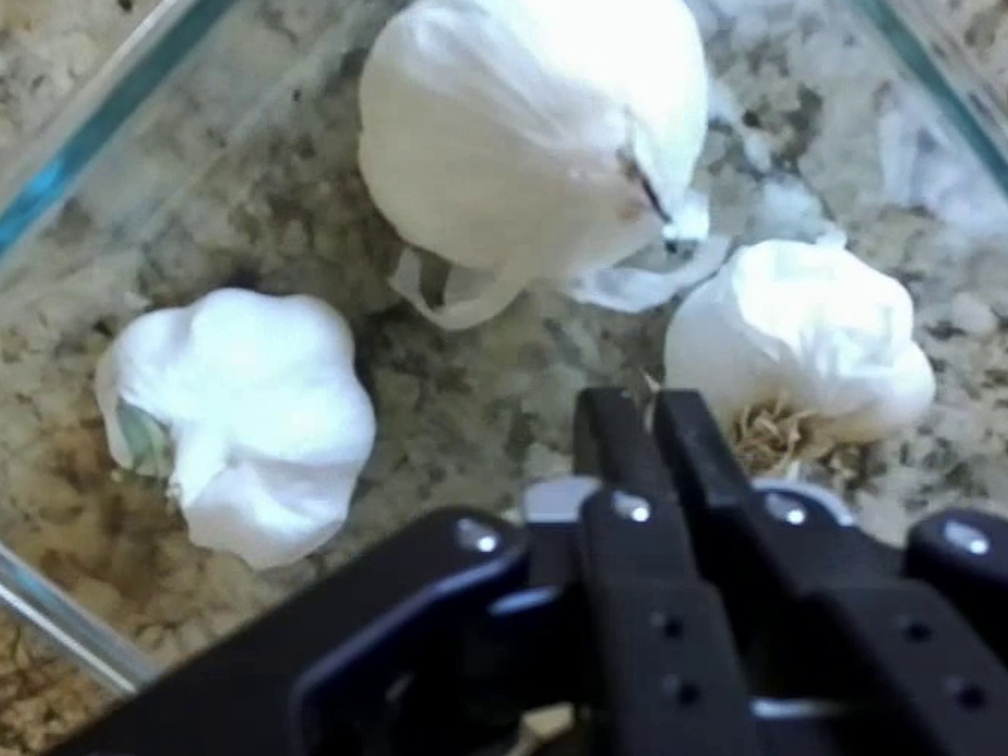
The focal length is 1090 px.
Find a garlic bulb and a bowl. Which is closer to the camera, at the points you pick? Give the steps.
Garlic bulb: pixel (786, 336), depth ≈ 18.9 cm
Bowl: pixel (178, 194), depth ≈ 21.7 cm
Depths: 18.9 < 21.7
Closer: garlic bulb
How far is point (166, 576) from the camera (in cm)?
24.4
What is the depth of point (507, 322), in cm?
23.0
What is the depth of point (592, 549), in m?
0.12
